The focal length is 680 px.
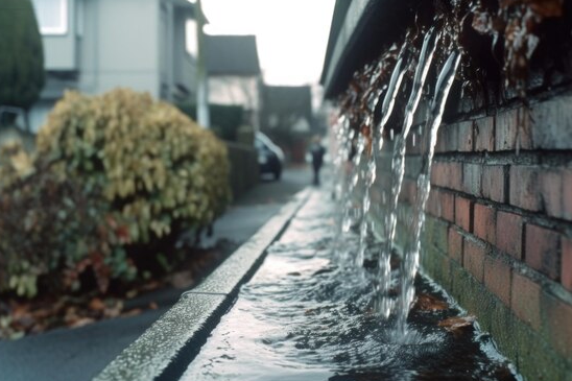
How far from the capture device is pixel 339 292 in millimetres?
3247

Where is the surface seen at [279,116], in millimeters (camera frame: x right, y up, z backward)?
(-553, 6030, -55235)

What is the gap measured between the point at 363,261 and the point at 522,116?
7.70ft

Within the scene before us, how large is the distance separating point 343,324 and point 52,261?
13.3 ft

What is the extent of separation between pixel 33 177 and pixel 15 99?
12572 millimetres

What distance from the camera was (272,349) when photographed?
7.72 ft

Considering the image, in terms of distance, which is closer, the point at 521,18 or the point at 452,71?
the point at 521,18

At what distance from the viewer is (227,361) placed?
2190mm

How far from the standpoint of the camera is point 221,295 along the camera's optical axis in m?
2.92

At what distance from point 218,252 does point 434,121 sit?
5.88 meters

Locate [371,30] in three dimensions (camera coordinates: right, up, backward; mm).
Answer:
(382, 717, -3052)

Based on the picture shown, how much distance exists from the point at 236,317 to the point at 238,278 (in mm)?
623

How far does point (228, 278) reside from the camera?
132 inches

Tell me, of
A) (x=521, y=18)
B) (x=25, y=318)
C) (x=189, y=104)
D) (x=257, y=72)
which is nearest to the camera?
(x=521, y=18)

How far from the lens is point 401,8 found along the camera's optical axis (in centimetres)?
257

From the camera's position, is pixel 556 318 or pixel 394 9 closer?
pixel 556 318

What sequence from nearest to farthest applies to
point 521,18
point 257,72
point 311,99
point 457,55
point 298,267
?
1. point 521,18
2. point 457,55
3. point 298,267
4. point 257,72
5. point 311,99

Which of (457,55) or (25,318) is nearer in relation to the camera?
(457,55)

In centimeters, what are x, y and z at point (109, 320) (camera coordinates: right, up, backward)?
(-144, -106, -551)

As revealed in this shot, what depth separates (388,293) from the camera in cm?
303

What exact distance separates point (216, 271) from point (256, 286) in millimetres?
265

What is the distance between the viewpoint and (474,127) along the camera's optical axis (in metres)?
2.43

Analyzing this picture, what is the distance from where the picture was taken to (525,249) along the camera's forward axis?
1844 mm
